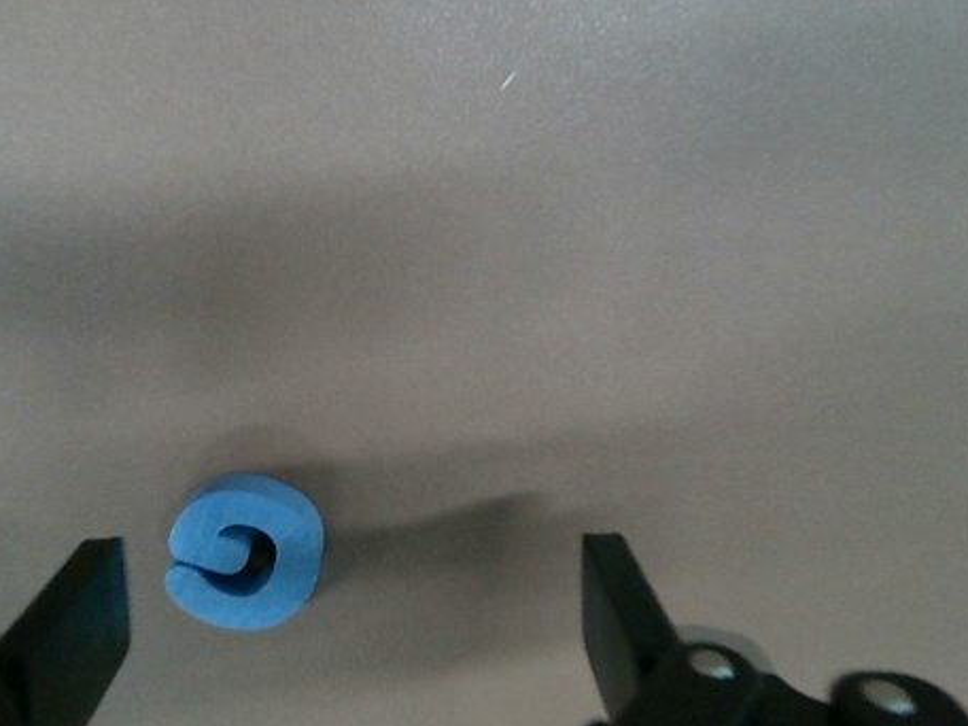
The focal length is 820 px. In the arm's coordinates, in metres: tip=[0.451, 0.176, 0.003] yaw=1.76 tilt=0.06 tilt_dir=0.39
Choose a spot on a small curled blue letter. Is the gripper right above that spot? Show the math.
Small curled blue letter: pixel (247, 552)
Where the gripper would land: (356, 528)
Error right in the picture ≈ -0.022 m
Error up in the picture ≈ -0.001 m
Picture right, in the arm's axes = (cos(yaw), sin(yaw)) = (cos(1.76), sin(1.76)) = (-0.188, 0.982)
Picture up, in the arm's axes = (-sin(yaw), cos(yaw)) = (-0.982, -0.188)
Move = error right * picture right + error up * picture up = -0.022 * (-0.188, 0.982) + (-0.001) * (-0.982, -0.188) = (0.005, -0.021) m
Goal = tip + move = (0.451, 0.176) + (0.005, -0.021) = (0.456, 0.155) m
Distance to move = sqrt(0.005^2 + (-0.021)^2) = 0.022 m
Lined up (within 0.02 m)? 0.022 >= 0.02, so no
